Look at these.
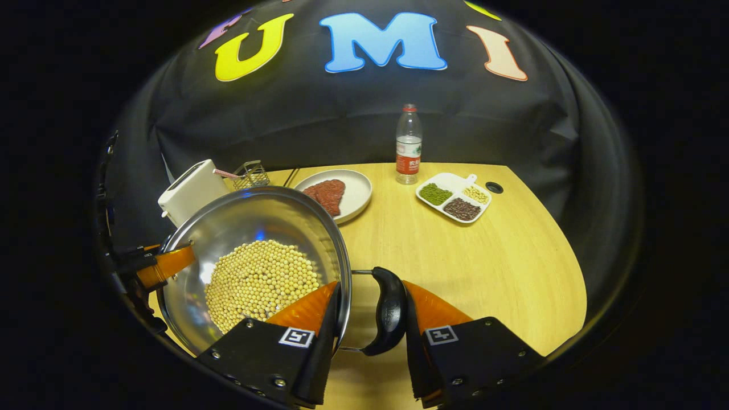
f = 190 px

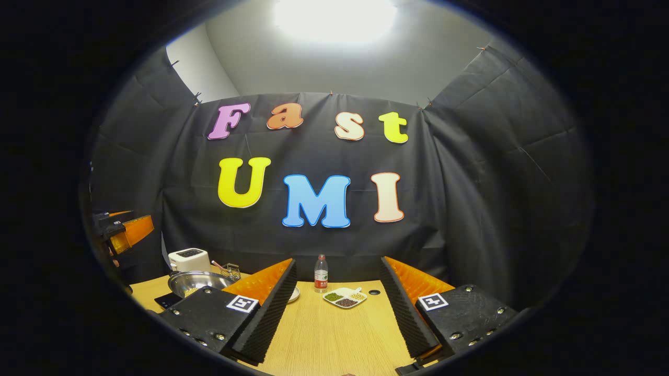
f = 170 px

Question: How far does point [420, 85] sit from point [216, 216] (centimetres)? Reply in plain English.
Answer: Looks like 276.8cm.

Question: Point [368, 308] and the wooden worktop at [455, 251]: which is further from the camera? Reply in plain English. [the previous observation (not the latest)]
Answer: The wooden worktop at [455, 251] is more distant.

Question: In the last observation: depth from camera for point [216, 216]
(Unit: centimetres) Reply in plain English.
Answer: 77.7cm, roughly.

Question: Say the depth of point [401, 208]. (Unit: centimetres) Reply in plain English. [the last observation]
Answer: 85.5cm from the camera.

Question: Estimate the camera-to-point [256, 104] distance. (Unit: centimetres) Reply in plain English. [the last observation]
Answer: About 99.7cm from the camera.

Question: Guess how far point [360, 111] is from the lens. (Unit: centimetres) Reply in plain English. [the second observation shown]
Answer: Somewhere near 103.7cm.

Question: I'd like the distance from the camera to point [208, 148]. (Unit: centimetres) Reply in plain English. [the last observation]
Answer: Roughly 86.6cm.

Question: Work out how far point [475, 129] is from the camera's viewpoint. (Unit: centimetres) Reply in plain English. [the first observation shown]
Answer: I'd estimate 43.0cm.

